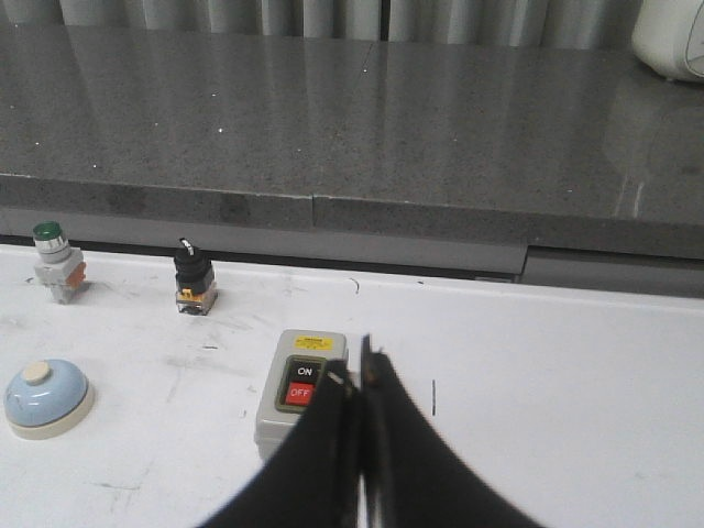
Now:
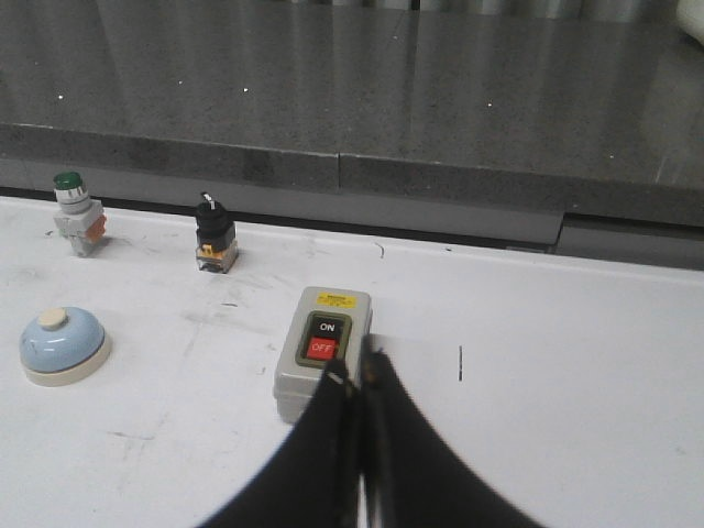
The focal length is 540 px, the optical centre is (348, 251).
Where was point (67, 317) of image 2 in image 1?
[50, 370]
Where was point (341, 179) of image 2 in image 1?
[315, 219]
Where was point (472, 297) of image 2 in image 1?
[444, 330]
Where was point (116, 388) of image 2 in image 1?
[100, 438]
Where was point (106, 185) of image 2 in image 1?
[85, 229]
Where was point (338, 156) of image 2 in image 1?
[311, 198]
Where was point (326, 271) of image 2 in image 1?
[303, 308]
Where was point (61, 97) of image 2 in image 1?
[37, 143]
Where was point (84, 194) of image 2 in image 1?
[64, 243]
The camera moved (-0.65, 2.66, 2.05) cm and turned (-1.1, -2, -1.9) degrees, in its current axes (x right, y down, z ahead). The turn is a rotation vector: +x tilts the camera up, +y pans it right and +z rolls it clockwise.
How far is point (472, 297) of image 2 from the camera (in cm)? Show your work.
In image 1: (444, 330)
Lens distortion: small
Without the rotation = (444, 330) rotated by (1.1, 2, 1.9) degrees = (461, 323)
Disparity in y = 323 - 297 = 26 px
Pixels from centre = 323 - 251 = 72 px
Depth = (focal length * move down - pixels from centre * move ahead) / disparity = (540 * 2.66 - 72 * 2.05) / 26 = (1436.4 - 147.6) / 26 = 1288.8 / 26 = 49.6 cm
